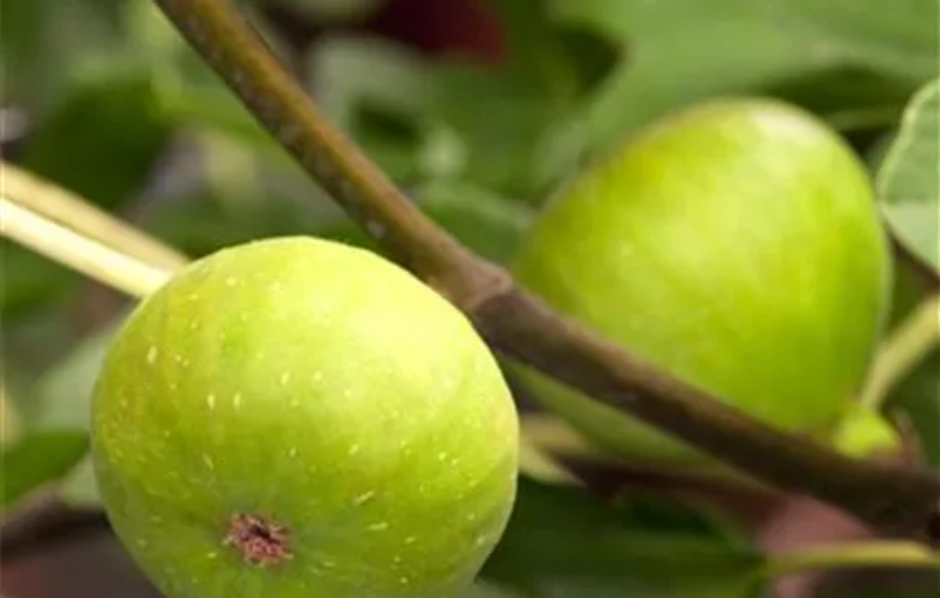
To grasp the fig fruit at (718,269), what opening width is needed? (Unit: inches) 1.7
